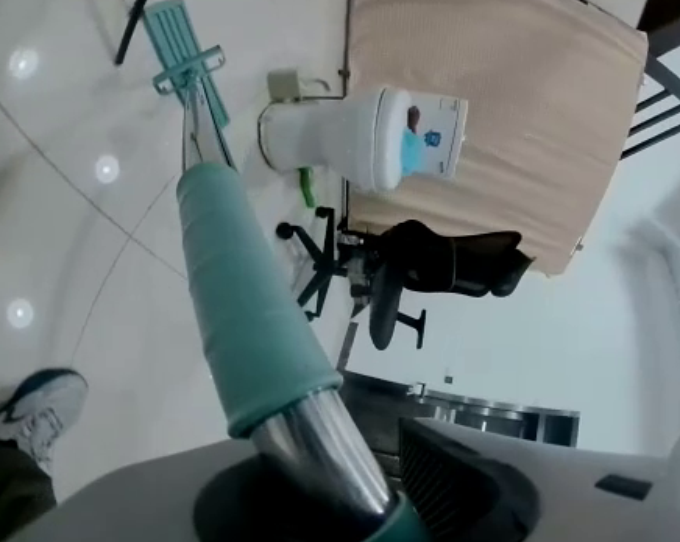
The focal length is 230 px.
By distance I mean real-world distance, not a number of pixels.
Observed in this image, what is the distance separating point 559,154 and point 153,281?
1980 millimetres

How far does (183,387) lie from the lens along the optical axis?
0.564m

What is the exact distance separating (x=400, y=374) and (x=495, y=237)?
6.510 ft

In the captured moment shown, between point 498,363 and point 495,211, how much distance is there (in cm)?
191.8

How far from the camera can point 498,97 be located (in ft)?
3.312

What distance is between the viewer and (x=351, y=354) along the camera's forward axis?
2.634 m

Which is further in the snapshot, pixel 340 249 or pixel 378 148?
pixel 340 249

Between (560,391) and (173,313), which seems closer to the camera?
(173,313)

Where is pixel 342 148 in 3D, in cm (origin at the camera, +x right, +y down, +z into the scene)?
(0.1, -35.9, 66.1)

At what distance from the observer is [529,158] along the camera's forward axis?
3.670ft

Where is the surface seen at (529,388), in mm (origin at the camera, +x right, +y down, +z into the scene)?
(2236, 1369, 2046)

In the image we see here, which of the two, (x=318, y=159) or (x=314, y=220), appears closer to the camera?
(x=318, y=159)

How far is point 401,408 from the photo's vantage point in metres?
2.319

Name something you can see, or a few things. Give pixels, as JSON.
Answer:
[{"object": "teal sleeve", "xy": [250, 302]}]

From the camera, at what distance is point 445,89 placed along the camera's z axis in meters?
1.089

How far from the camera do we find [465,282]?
1.296 meters

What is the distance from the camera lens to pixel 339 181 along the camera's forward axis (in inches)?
58.20

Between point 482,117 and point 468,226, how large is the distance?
28.07 inches
